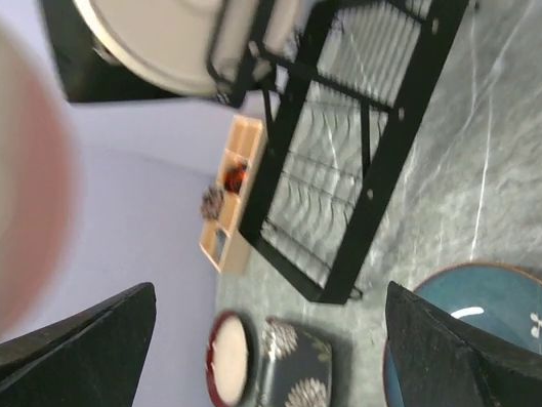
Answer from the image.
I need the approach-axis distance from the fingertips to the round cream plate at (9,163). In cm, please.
9.7
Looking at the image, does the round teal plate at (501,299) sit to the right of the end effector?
Yes.
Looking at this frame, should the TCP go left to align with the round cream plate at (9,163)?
Yes.
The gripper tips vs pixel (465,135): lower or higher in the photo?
Lower.
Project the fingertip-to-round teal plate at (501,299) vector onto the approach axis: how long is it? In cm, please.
10.8
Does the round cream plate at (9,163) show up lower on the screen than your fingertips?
No.
